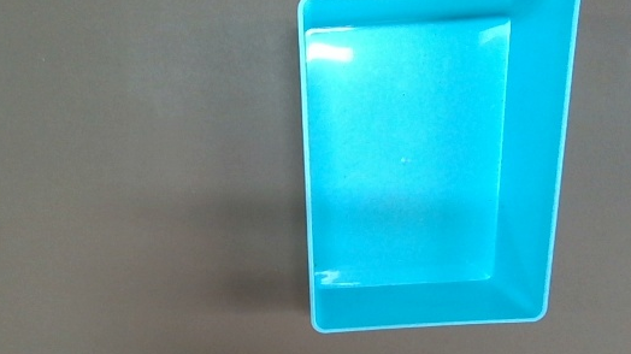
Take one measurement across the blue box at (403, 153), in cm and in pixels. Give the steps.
Real size ≈ 25.3 cm
Edge pixels: (305, 158), (563, 147)
Apparent size = √((563 - 305)² + (158 - 147)²) = 258 px
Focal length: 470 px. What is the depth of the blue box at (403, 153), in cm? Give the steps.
Distance from the camera = focal length × real size / apparent size = 470 × 25.3 / 258 = 46.1 cm
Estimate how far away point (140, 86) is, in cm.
51.1
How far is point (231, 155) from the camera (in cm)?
53.0
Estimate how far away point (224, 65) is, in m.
0.504
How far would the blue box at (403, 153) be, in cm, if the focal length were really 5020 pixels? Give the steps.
Distance from the camera = focal length × real size / apparent size = 5020 × 25.3 / 258 = 492.3 cm
